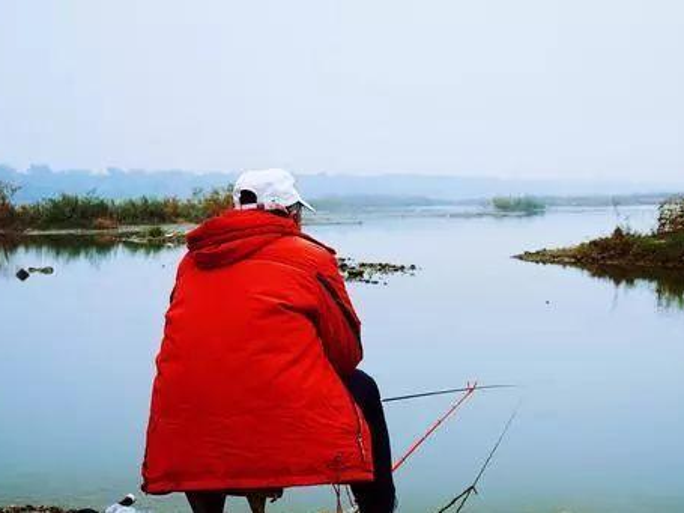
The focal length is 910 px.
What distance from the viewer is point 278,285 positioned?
2.23m

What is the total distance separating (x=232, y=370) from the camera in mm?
2202

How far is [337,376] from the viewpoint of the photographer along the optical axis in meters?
2.31

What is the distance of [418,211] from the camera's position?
198ft

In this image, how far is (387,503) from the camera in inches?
97.7

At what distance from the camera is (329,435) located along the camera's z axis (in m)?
2.23

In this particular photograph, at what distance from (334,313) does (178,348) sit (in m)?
0.39

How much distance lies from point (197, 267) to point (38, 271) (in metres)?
14.1

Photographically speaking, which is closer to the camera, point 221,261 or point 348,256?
point 221,261

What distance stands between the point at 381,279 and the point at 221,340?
39.0 feet

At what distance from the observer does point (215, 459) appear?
223 cm

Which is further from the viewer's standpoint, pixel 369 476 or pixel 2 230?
pixel 2 230

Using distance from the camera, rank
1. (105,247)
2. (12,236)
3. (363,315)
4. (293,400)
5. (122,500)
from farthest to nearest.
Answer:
(12,236)
(105,247)
(363,315)
(122,500)
(293,400)

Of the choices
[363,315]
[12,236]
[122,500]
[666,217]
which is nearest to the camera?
[122,500]

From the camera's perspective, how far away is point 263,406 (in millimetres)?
2190

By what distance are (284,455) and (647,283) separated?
39.5ft

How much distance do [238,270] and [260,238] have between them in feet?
0.32

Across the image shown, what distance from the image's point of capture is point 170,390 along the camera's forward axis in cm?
228

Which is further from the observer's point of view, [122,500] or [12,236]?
[12,236]

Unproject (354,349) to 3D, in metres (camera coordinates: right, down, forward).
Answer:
(0.03, 0.24, 2.39)

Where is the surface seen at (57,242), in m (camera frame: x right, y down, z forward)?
(-7.07, -0.34, 23.19)

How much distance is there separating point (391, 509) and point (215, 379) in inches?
25.8

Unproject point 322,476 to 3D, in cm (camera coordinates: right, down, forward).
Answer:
(-5, 53, 221)
